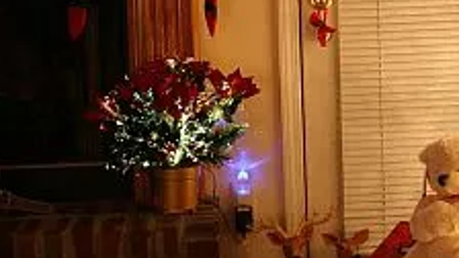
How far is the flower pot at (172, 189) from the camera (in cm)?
432.4
